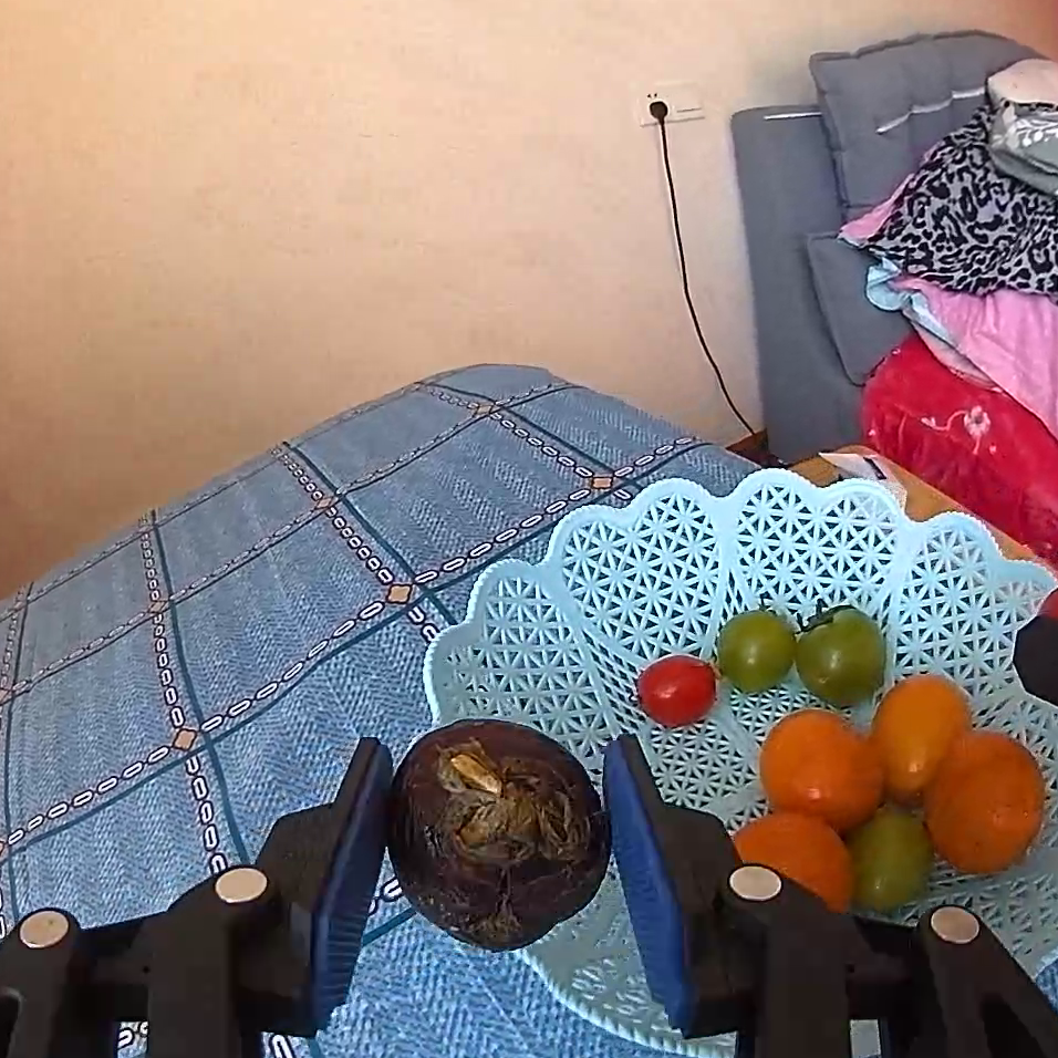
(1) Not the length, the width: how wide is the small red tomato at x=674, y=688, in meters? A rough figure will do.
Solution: 0.03
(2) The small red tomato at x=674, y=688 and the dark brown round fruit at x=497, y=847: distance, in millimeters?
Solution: 133
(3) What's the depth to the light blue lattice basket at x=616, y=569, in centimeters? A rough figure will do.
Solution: 26
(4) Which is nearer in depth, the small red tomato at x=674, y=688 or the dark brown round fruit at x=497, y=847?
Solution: dark brown round fruit
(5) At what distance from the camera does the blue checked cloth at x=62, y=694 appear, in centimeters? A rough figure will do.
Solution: 34
